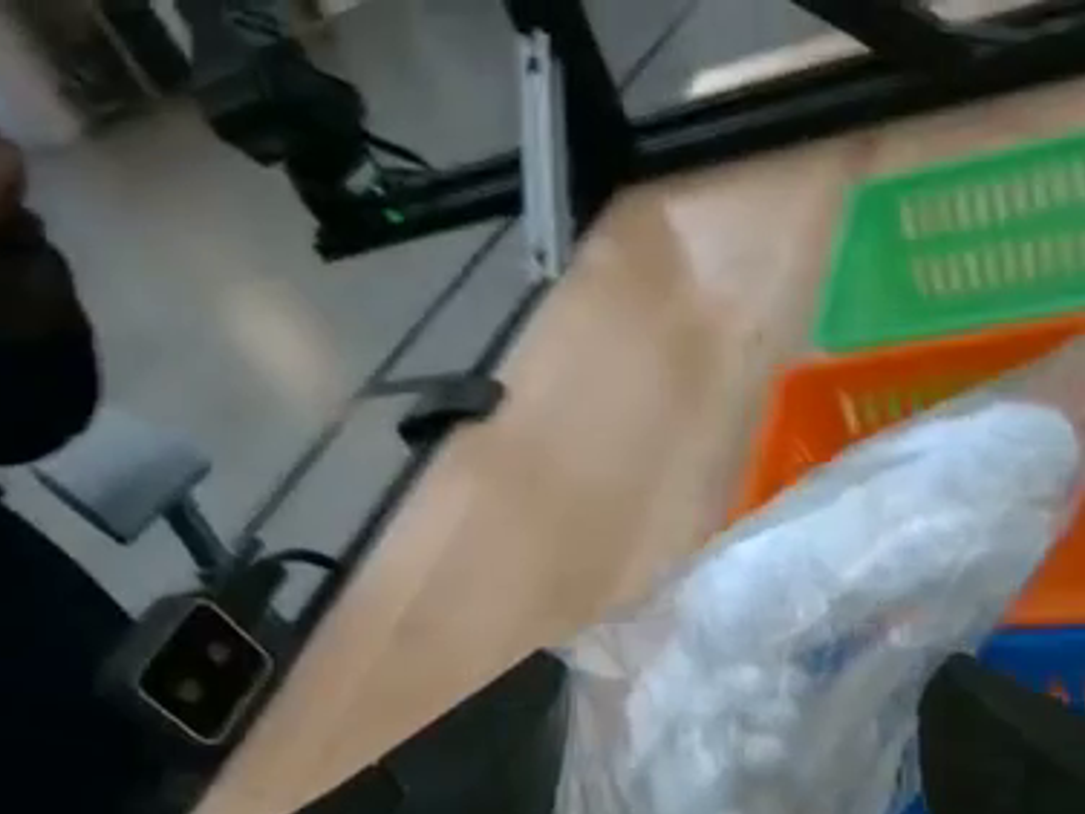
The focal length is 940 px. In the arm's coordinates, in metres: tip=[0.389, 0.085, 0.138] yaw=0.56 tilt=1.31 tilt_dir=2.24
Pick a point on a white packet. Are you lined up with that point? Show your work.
White packet: at (820, 650)
Going straight down, the gripper lands at: (741, 688)
Error right in the image ≈ 0.011 m
Error up in the image ≈ -0.005 m, ignoring height (the point only appears above the landing spot because of the viewpoint)
Image right, in the arm's axes = (cos(yaw), sin(yaw)) = (cos(0.56), sin(0.56)) = (0.847, 0.531)
Image up, in the arm's axes = (-sin(yaw), cos(yaw)) = (-0.531, 0.847)
Move = error right × image right + error up × image up = 0.011 × (0.847, 0.531) + (-0.005) × (-0.531, 0.847) = (0.012, 0.002) m
Target = tip + move = (0.389, 0.085) + (0.012, 0.002) = (0.401, 0.087) m
Length of the move = √(0.012² + 0.002²) = 0.012 m
Lined up (within 0.02 m)? 0.012 < 0.02, so yes
